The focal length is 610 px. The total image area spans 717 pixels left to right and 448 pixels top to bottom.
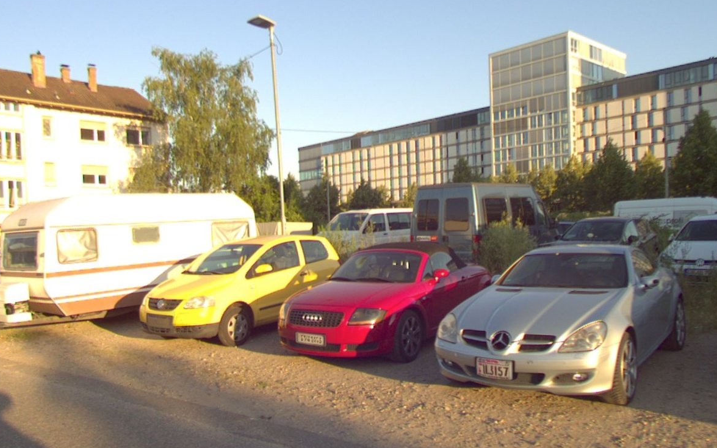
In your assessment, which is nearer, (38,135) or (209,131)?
(209,131)

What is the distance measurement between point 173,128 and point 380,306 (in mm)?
29701

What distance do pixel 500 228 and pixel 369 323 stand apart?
7.32m

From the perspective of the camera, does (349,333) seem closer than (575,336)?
No

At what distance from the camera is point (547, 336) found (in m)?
5.27

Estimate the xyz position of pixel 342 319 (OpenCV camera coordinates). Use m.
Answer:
(-0.19, 1.05, 6.82)

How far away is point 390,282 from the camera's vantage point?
7.64m

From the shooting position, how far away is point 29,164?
3555 centimetres

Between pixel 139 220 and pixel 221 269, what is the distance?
2837 millimetres

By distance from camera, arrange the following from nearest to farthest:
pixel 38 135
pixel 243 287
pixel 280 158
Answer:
pixel 243 287
pixel 280 158
pixel 38 135

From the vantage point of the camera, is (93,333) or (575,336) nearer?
(575,336)

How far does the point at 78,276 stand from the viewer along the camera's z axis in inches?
398

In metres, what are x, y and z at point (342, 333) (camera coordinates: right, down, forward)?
(-0.18, 1.21, 6.85)

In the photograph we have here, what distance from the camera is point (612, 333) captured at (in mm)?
5043

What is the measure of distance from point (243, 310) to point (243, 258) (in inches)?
81.4

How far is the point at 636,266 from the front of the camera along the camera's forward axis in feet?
23.2

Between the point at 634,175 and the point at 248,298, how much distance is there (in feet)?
227

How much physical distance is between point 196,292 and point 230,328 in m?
0.71

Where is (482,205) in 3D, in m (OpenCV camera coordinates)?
(2.78, -0.38, 13.87)

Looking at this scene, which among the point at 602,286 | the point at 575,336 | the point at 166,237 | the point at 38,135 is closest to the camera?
the point at 575,336

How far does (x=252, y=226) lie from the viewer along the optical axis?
13069 mm

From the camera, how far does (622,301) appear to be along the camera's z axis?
5550 millimetres

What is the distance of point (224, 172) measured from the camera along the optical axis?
32037mm
